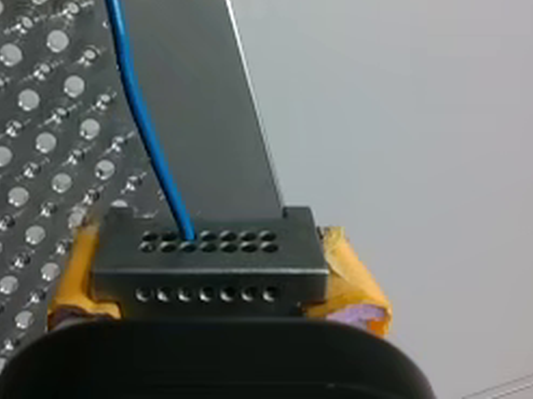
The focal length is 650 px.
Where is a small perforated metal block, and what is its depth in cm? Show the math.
Location: (249, 270)
Edges: (93, 264), (324, 261)
Apparent size = √((324 − 93)² + (264 − 261)²) = 231 px
Real size ≈ 4.0 cm
Depth = focal length × real size ÷ apparent size = 650 × 4.0 ÷ 231 = 11.3 cm
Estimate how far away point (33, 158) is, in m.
0.283
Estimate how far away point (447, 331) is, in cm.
113.1
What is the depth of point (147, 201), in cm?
29.6
